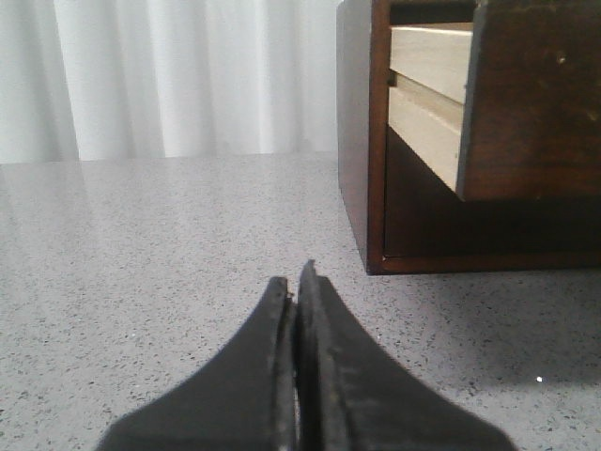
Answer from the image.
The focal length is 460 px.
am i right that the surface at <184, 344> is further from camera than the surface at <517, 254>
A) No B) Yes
A
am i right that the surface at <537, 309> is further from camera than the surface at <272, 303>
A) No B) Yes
B
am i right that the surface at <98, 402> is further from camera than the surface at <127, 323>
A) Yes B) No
B
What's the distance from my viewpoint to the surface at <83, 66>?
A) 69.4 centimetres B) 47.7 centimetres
A
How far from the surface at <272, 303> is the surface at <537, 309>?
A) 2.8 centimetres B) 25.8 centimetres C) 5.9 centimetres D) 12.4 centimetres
B
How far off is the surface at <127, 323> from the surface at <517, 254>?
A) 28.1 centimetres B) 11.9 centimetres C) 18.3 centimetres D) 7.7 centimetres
A
